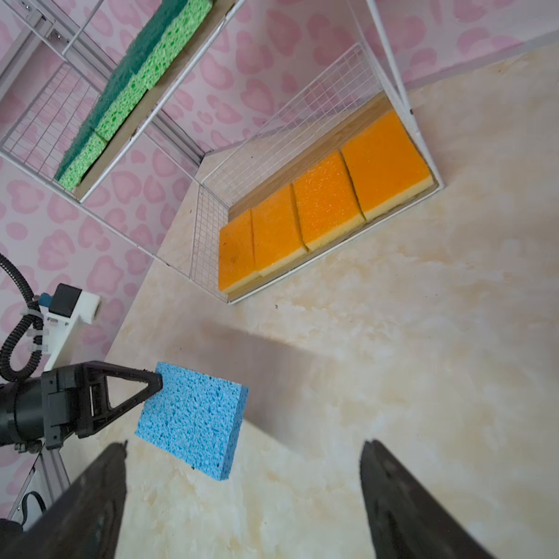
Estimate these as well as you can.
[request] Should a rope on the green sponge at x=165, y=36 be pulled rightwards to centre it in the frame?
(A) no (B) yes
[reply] (B)
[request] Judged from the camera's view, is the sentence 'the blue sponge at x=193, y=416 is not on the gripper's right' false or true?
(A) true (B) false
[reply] (A)
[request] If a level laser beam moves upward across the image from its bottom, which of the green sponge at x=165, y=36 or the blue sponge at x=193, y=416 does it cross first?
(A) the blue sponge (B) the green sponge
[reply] (A)
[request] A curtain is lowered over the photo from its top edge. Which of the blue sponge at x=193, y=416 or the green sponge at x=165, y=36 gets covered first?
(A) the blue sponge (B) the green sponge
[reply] (B)
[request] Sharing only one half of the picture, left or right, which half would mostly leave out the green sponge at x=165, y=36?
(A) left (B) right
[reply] (B)
